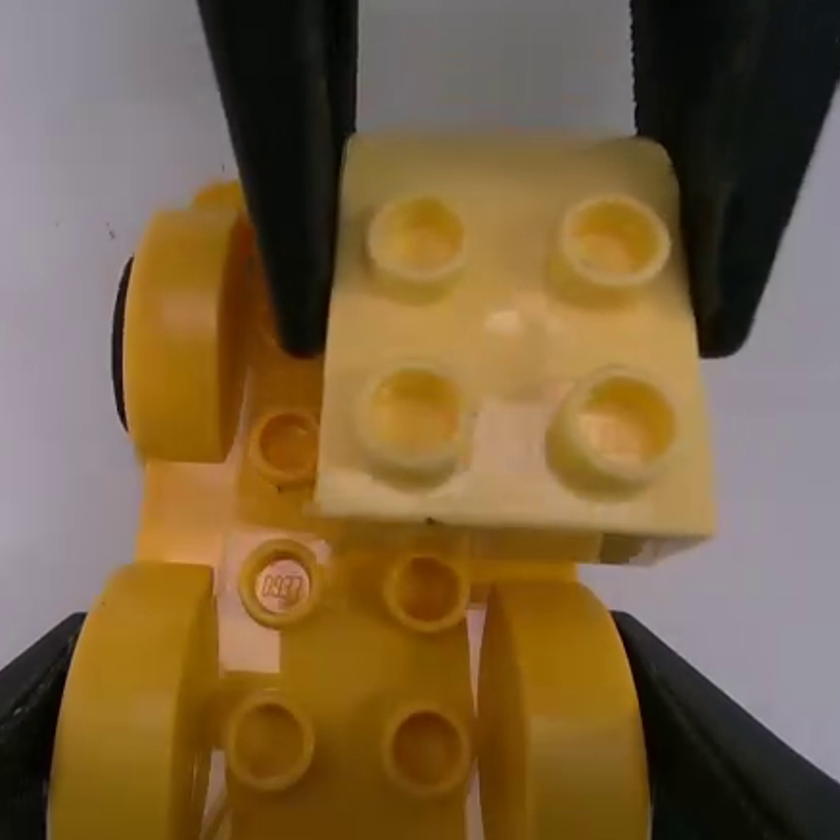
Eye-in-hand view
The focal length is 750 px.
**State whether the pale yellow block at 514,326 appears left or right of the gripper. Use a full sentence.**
Relative to my fingers, the pale yellow block at 514,326 is on my right.

